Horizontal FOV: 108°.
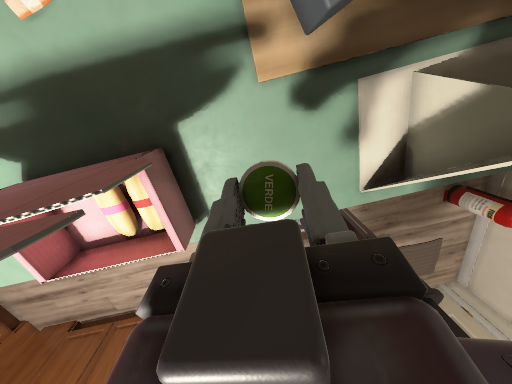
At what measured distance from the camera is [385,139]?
0.318 m

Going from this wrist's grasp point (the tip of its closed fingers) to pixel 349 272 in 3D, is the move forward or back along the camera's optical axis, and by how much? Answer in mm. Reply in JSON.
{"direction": "back", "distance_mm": 98}

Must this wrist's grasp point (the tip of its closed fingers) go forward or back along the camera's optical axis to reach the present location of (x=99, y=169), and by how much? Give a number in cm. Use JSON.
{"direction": "forward", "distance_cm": 5.5}

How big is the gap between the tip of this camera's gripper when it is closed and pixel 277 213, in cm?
2.6

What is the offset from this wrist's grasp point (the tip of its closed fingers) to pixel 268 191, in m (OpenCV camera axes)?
(-0.001, 0.006, -0.014)

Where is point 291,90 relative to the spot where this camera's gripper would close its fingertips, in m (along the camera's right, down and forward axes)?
(0.043, -0.148, 0.124)

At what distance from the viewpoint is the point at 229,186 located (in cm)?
14.2

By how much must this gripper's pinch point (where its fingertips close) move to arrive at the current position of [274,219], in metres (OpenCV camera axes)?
(0.004, 0.028, -0.007)

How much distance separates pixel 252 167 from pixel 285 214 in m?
0.046

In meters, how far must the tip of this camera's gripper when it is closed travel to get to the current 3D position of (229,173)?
0.181

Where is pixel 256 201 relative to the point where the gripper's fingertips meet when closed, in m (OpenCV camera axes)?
(-0.011, 0.014, -0.010)

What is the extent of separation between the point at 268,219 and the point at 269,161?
0.047 metres

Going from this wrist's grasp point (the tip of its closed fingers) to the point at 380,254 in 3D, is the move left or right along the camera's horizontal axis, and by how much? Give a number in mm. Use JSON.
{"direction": "right", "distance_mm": 30}

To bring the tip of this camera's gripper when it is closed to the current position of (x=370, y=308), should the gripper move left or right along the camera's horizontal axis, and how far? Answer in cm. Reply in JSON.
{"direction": "right", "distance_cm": 2.0}

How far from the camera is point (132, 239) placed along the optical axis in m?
0.365

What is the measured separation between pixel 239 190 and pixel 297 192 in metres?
0.045

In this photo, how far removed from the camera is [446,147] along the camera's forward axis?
10.16 inches

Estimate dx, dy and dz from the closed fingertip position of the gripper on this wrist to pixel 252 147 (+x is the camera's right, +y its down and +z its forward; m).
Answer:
(-0.017, -0.069, 0.154)

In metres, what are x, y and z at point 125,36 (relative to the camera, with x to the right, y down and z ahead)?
(-0.171, -0.204, 0.244)

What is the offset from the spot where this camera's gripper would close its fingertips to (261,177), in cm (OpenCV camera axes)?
(-0.7, -0.5, -1.6)
